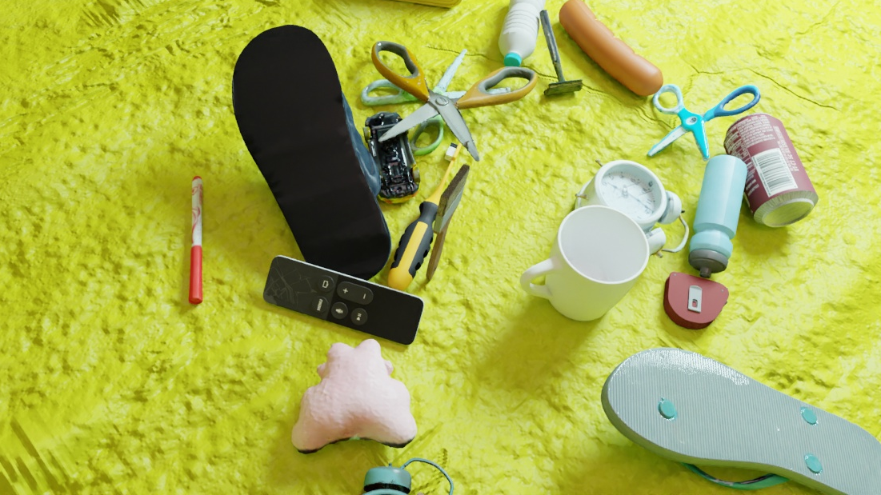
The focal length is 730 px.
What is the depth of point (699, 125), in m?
0.803
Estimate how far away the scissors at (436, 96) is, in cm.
83.0
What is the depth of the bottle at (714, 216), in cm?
73.8
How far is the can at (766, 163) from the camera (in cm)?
77.4
